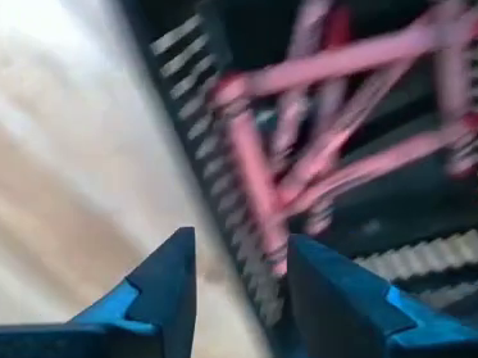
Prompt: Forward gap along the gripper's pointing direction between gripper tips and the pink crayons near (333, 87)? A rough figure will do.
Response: 5 cm

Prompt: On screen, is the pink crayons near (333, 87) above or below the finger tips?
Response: Above

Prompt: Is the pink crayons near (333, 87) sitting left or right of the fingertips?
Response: Right

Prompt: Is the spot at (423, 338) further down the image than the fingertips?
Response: Yes

